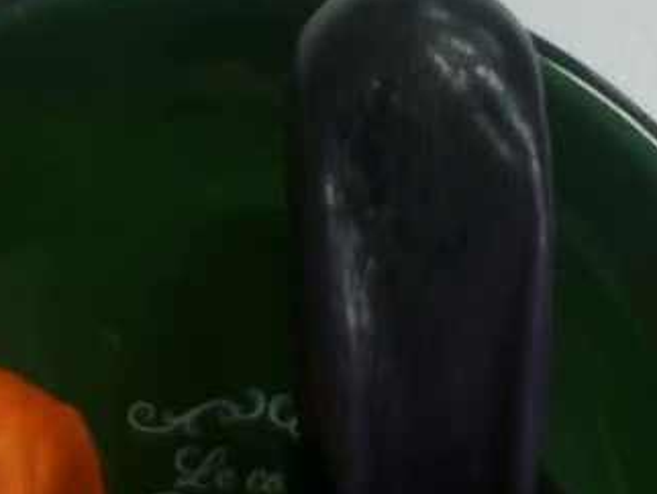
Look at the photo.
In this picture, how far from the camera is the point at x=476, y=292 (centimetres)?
15.1 centimetres
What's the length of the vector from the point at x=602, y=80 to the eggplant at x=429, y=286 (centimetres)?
11.8 centimetres
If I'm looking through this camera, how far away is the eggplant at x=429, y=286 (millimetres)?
150 millimetres
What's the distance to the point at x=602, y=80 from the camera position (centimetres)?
25.4 centimetres
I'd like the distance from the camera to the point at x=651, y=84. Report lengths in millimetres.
278 millimetres
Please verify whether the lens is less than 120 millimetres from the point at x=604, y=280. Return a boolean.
false
